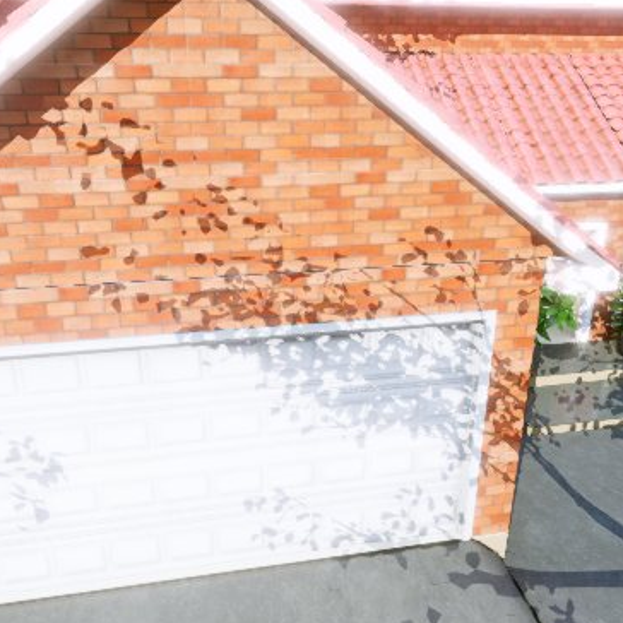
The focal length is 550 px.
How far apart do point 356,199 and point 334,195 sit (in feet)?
0.61

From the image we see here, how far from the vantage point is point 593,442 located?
26.4ft

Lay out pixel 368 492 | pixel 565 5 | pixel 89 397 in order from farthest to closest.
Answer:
pixel 565 5 → pixel 368 492 → pixel 89 397

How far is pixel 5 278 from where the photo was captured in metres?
4.04

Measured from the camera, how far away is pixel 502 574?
19.0 ft

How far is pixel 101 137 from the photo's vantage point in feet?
12.4

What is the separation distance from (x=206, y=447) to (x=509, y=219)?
3340 mm

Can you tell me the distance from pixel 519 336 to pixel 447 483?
5.67 feet

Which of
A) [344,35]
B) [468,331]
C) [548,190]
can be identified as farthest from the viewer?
[548,190]

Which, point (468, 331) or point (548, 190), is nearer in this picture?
point (468, 331)

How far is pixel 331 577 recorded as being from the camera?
18.2 ft

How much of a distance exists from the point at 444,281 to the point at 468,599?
303 centimetres

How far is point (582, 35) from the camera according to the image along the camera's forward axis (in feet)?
33.2

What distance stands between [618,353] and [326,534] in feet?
22.2

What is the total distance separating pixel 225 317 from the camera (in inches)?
177

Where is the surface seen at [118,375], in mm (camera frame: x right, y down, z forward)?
(-1631, 523, 4644)

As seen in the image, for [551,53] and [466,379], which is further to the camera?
[551,53]

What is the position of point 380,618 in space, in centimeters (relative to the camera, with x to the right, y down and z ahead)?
(61, 275, 527)

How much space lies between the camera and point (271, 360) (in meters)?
4.86

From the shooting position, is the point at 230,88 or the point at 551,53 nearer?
the point at 230,88

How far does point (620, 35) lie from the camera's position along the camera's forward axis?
33.6 feet

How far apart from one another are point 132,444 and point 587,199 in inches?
318

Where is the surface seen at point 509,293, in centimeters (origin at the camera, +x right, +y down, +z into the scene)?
(175, -18, 493)
